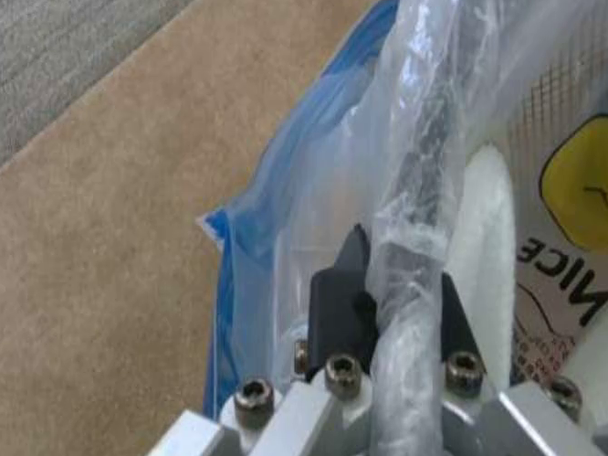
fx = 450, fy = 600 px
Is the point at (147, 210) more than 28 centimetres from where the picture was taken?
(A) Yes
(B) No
A
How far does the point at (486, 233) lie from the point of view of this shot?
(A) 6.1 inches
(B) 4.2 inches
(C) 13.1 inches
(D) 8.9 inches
A
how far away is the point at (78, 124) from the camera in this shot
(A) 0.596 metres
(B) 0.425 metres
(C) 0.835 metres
A
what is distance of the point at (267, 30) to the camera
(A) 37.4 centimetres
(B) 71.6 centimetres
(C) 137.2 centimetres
B
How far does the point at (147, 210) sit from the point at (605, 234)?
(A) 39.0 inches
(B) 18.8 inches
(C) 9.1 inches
B
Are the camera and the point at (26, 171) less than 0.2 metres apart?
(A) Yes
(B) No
B
